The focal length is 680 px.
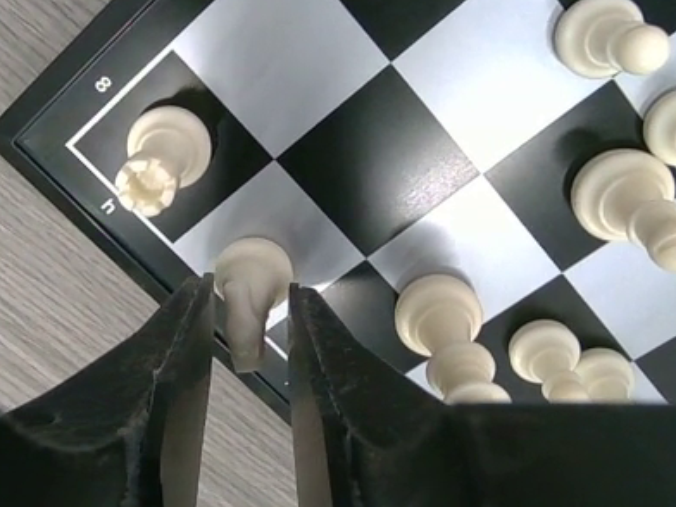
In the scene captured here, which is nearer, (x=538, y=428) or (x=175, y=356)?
(x=538, y=428)

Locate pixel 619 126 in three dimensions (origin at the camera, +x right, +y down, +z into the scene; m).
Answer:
(0.057, -0.026, 0.144)

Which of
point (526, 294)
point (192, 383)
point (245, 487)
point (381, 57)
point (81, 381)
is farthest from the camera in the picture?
point (245, 487)

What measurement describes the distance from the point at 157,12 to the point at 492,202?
0.08m

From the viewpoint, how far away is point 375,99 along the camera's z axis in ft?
0.46

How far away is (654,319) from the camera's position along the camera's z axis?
0.17 meters

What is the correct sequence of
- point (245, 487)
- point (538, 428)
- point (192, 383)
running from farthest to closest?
point (245, 487) > point (192, 383) > point (538, 428)

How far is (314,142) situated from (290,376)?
0.05 m

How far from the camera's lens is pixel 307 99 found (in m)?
0.14

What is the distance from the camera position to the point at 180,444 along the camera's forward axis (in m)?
0.10

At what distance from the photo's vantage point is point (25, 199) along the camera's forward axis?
6.44 inches

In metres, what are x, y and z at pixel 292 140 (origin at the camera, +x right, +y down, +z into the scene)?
(-0.010, -0.024, 0.142)

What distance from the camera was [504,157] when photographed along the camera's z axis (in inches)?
5.74

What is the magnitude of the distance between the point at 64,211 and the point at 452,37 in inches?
3.65

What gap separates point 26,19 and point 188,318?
8.3 centimetres

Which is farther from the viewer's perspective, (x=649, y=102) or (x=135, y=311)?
(x=135, y=311)

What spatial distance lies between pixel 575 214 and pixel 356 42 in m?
0.06

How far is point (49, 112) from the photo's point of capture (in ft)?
0.45

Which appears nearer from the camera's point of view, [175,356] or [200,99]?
[175,356]

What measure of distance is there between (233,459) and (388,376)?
126 mm

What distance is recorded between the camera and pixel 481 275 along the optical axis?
159mm

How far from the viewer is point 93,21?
0.13 m

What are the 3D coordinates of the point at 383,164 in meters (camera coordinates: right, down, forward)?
(0.009, -0.019, 0.146)
